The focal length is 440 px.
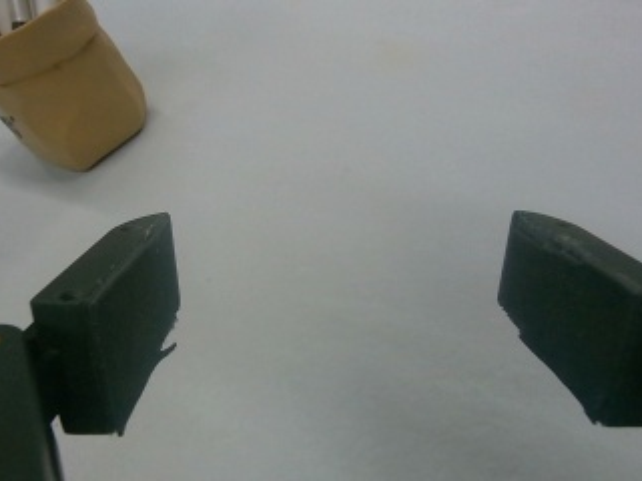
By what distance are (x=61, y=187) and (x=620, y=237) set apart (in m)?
0.26

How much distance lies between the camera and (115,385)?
0.07 m

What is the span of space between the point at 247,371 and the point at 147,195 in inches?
4.44

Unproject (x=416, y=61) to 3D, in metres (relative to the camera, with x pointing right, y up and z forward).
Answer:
(0.054, 0.103, 0.250)

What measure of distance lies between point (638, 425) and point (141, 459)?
13.8 centimetres

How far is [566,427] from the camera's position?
13.1cm

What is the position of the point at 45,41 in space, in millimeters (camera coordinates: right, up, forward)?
(-122, 88, 188)

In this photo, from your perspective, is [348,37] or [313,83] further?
[348,37]

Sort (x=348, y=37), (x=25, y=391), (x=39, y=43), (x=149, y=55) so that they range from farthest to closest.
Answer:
(x=149, y=55) → (x=348, y=37) → (x=39, y=43) → (x=25, y=391)

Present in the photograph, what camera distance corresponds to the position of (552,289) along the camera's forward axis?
0.09m

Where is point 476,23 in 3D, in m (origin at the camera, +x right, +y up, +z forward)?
(0.093, 0.131, 0.263)

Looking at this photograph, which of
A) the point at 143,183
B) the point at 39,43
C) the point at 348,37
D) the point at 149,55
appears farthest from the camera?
the point at 149,55

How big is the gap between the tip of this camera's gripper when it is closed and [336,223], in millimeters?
79

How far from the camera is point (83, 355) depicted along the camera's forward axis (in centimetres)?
6.6

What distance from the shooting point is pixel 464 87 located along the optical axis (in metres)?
0.23

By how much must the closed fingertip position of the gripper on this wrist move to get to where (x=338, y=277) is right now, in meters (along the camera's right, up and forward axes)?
(0.001, -0.006, 0.061)

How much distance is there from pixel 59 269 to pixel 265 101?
0.460ft

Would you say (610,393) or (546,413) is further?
(546,413)

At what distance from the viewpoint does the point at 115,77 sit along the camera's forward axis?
0.22 meters

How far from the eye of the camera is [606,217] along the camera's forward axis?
0.563 feet

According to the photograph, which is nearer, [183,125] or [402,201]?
[402,201]

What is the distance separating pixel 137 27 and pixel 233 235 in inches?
9.34

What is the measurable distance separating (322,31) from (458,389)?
0.785 feet

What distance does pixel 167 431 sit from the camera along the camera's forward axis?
5.75 inches

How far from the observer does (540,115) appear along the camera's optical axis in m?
0.21

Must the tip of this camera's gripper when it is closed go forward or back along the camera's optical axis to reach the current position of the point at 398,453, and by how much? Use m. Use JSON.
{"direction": "forward", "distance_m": 0.020}

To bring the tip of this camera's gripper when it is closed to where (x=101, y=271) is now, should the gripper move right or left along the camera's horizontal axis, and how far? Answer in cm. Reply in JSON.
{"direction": "left", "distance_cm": 4.3}
